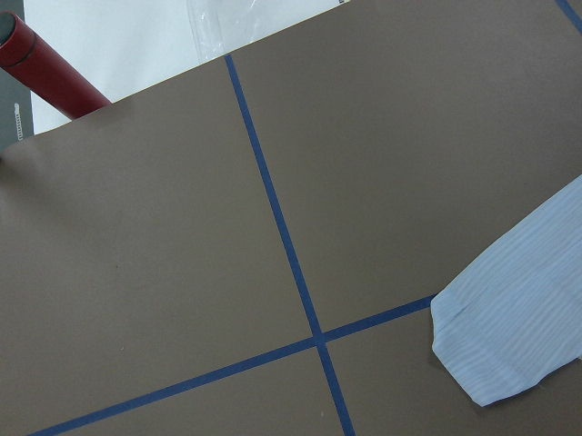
Q: Of the surface at x=89, y=265 and the surface at x=540, y=368, which one is farther from the camera?
1) the surface at x=540, y=368
2) the surface at x=89, y=265
A: 2
Q: From where this photo was taken, how far away is the surface at x=92, y=86?
1) 640 mm
2) 443 mm
A: 1
Q: How far away from the viewer does the surface at x=559, y=399 sit?
1) 377 mm
2) 753 mm
A: 1
Q: Give me the difference in range between the surface at x=6, y=18 and the surface at x=344, y=331, the first being farther.
1) 153 mm
2) 77 mm
A: 2
Q: what depth is the red tube at pixel x=50, y=74 at
1) 567 mm
2) 1224 mm
A: 1
Q: Is it more than 230 mm from the camera to the surface at x=428, y=232?
1) Yes
2) No
A: 1
